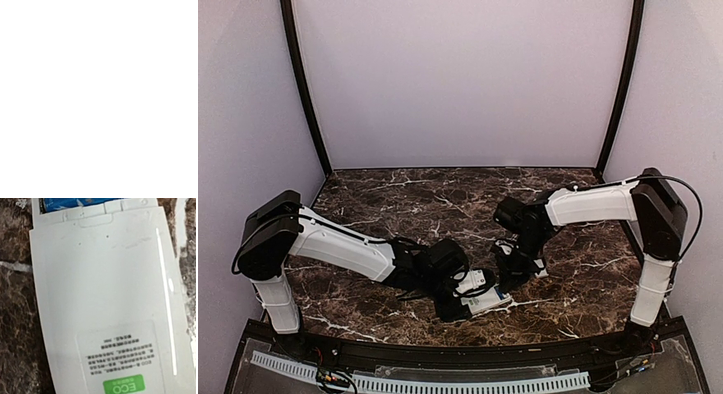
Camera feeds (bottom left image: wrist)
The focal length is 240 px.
Q1. What's the range from the camera to the surface at [102, 228]? Round it.
A1. about 3 inches

Q2. How far back from the lens is the surface at [176, 213]? Round it.
A2. about 4 inches

Q3. dist the white sticker near [121, 366] to the surface at [172, 318]? Round it.
A3. about 1 inch

Q4. What is the true 3D distance from the surface at [81, 239] to the remote control near [110, 315]? Round it.
A4. about 1 inch

Q5. Find the distance between the remote control near [110, 315] and the camera. Round it.
A5. about 3 inches

Q6. What's the as-the-crow-flies distance from the surface at [103, 319] to the surface at [176, 213]? Round it.
A6. about 2 inches

Q7. Is the white sticker near [121, 366] less than 2 inches from the camera? Return a boolean.
A7. false

